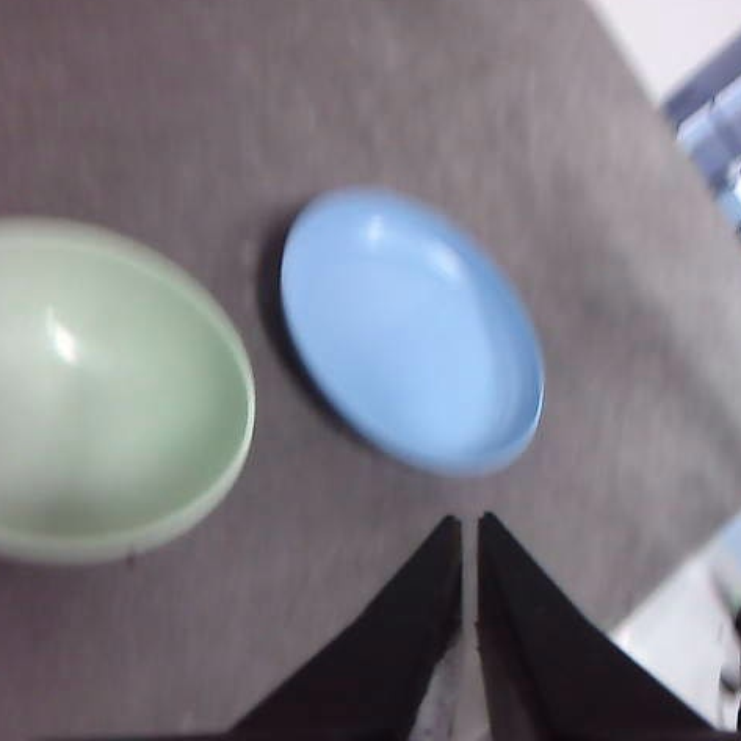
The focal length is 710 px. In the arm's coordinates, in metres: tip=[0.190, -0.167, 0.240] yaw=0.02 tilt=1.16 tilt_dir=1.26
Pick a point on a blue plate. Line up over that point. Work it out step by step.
Blue plate: at (409, 325)
Where the gripper would land: below the picture
Offset right in the picture ≈ 0.104 m
Offset up in the picture ≈ 0.266 m
Picture right, in the arm's axes = (cos(yaw), sin(yaw)) = (cos(0.02), sin(0.02)) = (1.000, 0.020)
Picture up, in the arm's axes = (-sin(yaw), cos(yaw)) = (-0.020, 1.000)
Move = offset right · picture right + offset up · picture up = 0.104 · (1.000, 0.020) + 0.266 · (-0.020, 1.000) = (0.099, 0.268) m
New position = tip + move = (0.190, -0.167) + (0.099, 0.268) = (0.289, 0.101) m
Distance to move = √(0.099² + 0.268²) = 0.286 m
Lined up before the move (within 0.02 m)? 0.286 ≥ 0.02, so no
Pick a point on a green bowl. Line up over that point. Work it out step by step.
Green bowl: at (91, 389)
Where the gripper would land: below the picture
Offset right in the picture ≈ -0.054 m
Offset up in the picture ≈ 0.138 m
Picture right, in the arm's axes = (cos(yaw), sin(yaw)) = (cos(0.02), sin(0.02)) = (1.000, 0.020)
Picture up, in the arm's axes = (-sin(yaw), cos(yaw)) = (-0.020, 1.000)
Move = offset right · picture right + offset up · picture up = -0.054 · (1.000, 0.020) + 0.138 · (-0.020, 1.000) = (-0.057, 0.137) m
New position = tip + move = (0.190, -0.167) + (-0.057, 0.137) = (0.133, -0.030) m
Distance to move = √((-0.057)² + 0.137²) = 0.148 m
Lined up before the move (within 0.02 m)? 0.148 ≥ 0.02, so no
